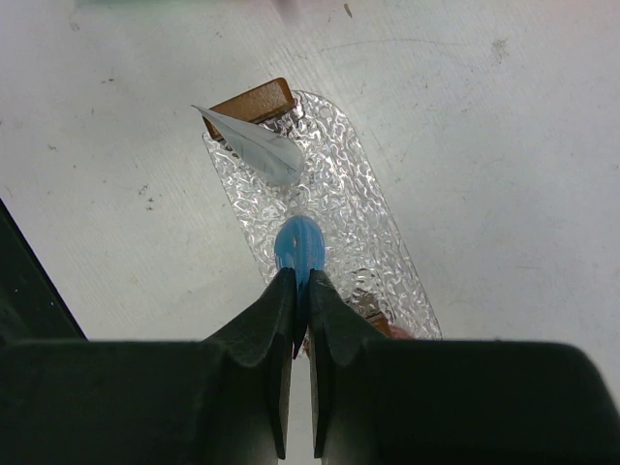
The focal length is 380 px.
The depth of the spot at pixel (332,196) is 0.33 meters.
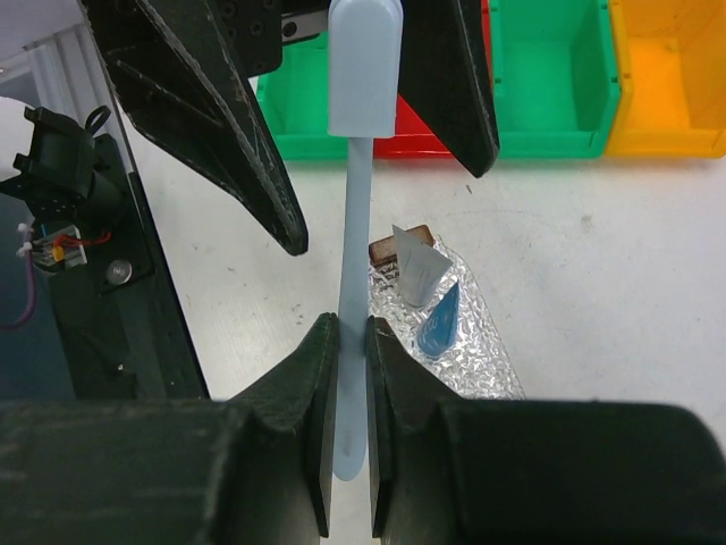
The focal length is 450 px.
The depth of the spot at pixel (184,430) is 0.03 meters.
